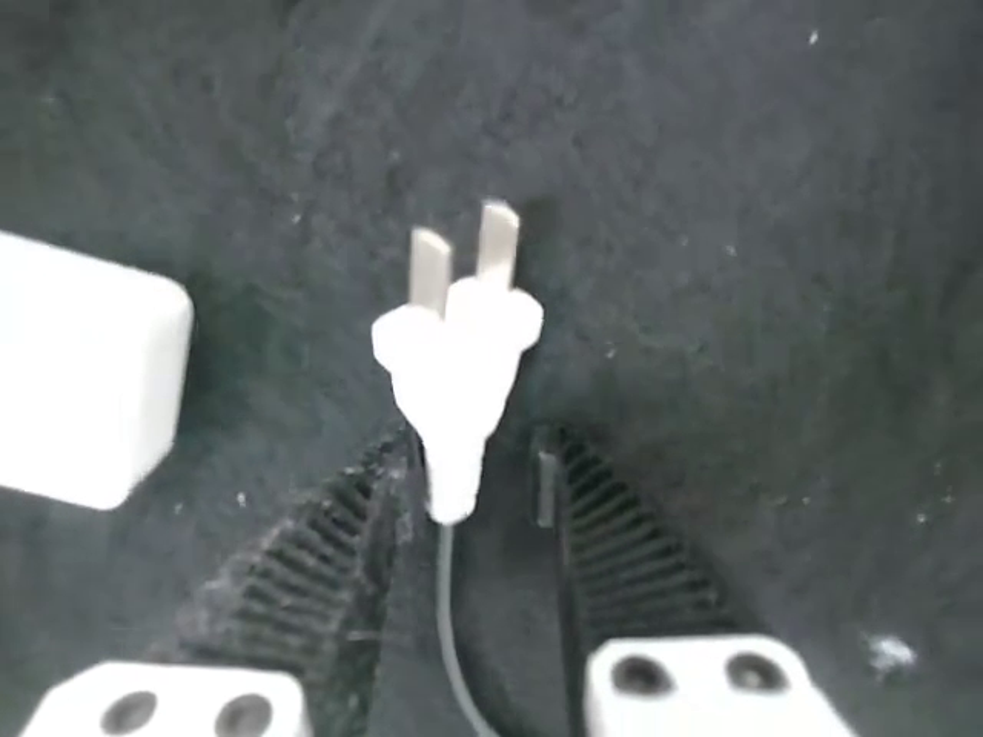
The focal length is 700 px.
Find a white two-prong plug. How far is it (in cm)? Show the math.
Position in the image: (456, 346)
Edges: (372, 325), (514, 379)
Span in pixels = sqrt((514 - 372)**2 + (379 - 325)**2) = 152 px
Actual span ~ 2.4 cm
Depth = focal length * actual span / span in pixels = 700 * 2.4 / 152 = 11.1 cm
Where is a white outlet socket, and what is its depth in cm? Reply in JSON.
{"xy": [85, 392], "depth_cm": 9.5}
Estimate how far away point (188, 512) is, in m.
0.13
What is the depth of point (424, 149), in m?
0.10
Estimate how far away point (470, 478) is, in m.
0.12
